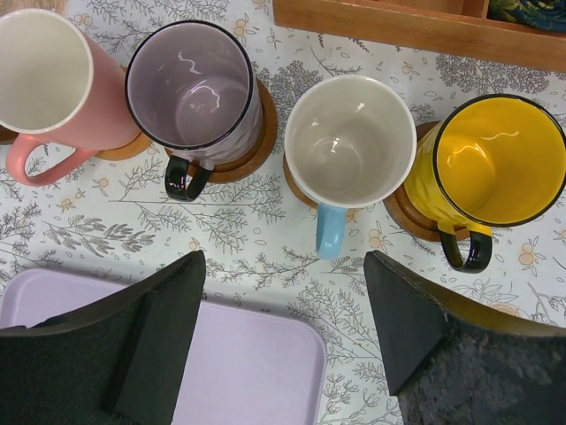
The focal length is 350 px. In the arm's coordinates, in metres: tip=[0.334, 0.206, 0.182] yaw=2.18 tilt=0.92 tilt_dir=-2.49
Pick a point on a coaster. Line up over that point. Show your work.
Coaster: at (403, 212)
Where the gripper would land: (296, 245)
Error right in the picture ~ 0.096 m
Error up in the picture ~ 0.029 m
Picture right, in the arm's axes = (cos(yaw), sin(yaw)) = (cos(2.18), sin(2.18)) = (-0.572, 0.820)
Picture up, in the arm's axes = (-sin(yaw), cos(yaw)) = (-0.820, -0.572)
Move = error right * picture right + error up * picture up = 0.096 * (-0.572, 0.820) + 0.029 * (-0.820, -0.572) = (-0.079, 0.062) m
Goal = tip + move = (0.334, 0.206) + (-0.079, 0.062) = (0.255, 0.268) m
Distance to move = sqrt((-0.079)**2 + 0.062**2) = 0.100 m
Lined up before moving (within 0.02 m)? 0.100 >= 0.02, so no
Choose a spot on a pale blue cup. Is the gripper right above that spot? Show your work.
Pale blue cup: at (350, 135)
Where the gripper would land: (296, 245)
Error right in the picture ~ 0.048 m
Error up in the picture ~ 0.096 m
Picture right, in the arm's axes = (cos(yaw), sin(yaw)) = (cos(2.18), sin(2.18)) = (-0.572, 0.820)
Picture up, in the arm's axes = (-sin(yaw), cos(yaw)) = (-0.820, -0.572)
Move = error right * picture right + error up * picture up = 0.048 * (-0.572, 0.820) + 0.096 * (-0.820, -0.572) = (-0.106, -0.016) m
Goal = tip + move = (0.334, 0.206) + (-0.106, -0.016) = (0.228, 0.190) m
Distance to move = sqrt((-0.106)**2 + (-0.016)**2) = 0.107 m
Lined up (within 0.02 m)? 0.107 >= 0.02, so no
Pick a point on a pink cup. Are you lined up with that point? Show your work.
Pink cup: at (62, 84)
Where the gripper would land: (296, 245)
Error right in the picture ~ -0.180 m
Error up in the picture ~ 0.128 m
Picture right, in the arm's axes = (cos(yaw), sin(yaw)) = (cos(2.18), sin(2.18)) = (-0.572, 0.820)
Picture up, in the arm's axes = (-sin(yaw), cos(yaw)) = (-0.820, -0.572)
Move = error right * picture right + error up * picture up = -0.180 * (-0.572, 0.820) + 0.128 * (-0.820, -0.572) = (-0.002, -0.221) m
Goal = tip + move = (0.334, 0.206) + (-0.002, -0.221) = (0.332, -0.015) m
Distance to move = sqrt((-0.002)**2 + (-0.221)**2) = 0.221 m
Lined up (within 0.02 m)? 0.221 >= 0.02, so no
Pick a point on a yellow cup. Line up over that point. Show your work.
Yellow cup: at (488, 170)
Where the gripper would land: (296, 245)
Error right in the picture ~ 0.169 m
Error up in the picture ~ 0.066 m
Picture right, in the arm's axes = (cos(yaw), sin(yaw)) = (cos(2.18), sin(2.18)) = (-0.572, 0.820)
Picture up, in the arm's axes = (-sin(yaw), cos(yaw)) = (-0.820, -0.572)
Move = error right * picture right + error up * picture up = 0.169 * (-0.572, 0.820) + 0.066 * (-0.820, -0.572) = (-0.151, 0.101) m
Goal = tip + move = (0.334, 0.206) + (-0.151, 0.101) = (0.183, 0.307) m
Distance to move = sqrt((-0.151)**2 + 0.101**2) = 0.182 m
Lined up before moving (within 0.02 m)? 0.182 >= 0.02, so no
